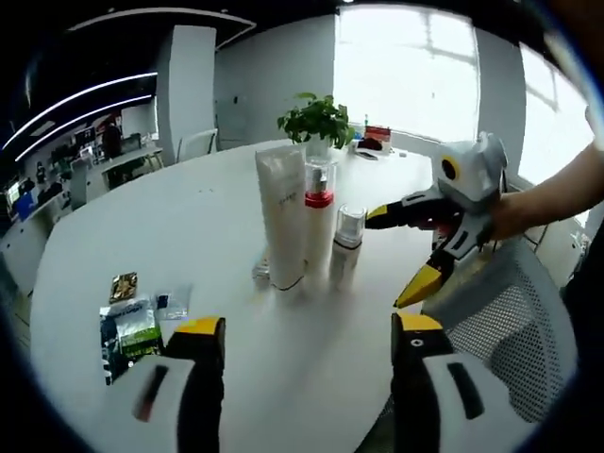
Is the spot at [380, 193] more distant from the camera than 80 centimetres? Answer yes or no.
No.
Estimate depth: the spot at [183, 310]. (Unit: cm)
~21.2 centimetres.
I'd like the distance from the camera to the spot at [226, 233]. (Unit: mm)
~370 millimetres.
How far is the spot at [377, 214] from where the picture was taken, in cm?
~24.6 centimetres.
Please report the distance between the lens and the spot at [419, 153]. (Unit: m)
~1.889 metres.
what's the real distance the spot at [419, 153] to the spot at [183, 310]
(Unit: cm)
~240.7 centimetres.
